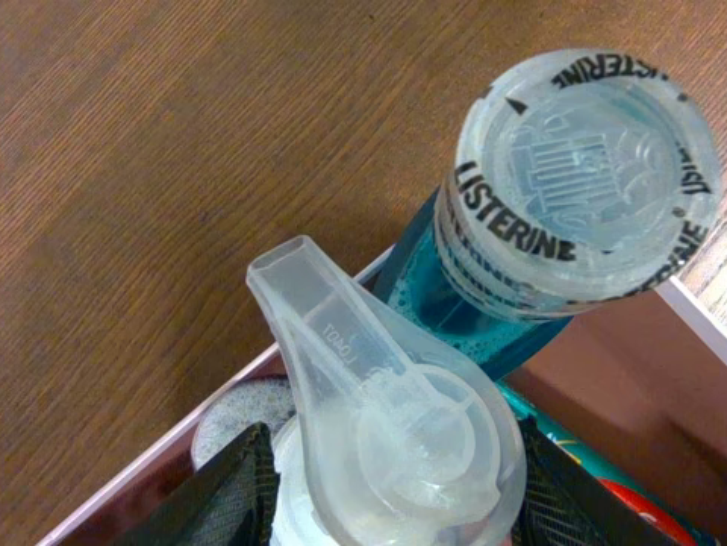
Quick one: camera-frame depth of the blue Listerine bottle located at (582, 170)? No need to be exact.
Approximately 56 millimeters
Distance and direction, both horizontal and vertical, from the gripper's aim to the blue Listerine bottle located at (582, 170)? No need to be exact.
23 millimeters to the right, 58 millimeters up
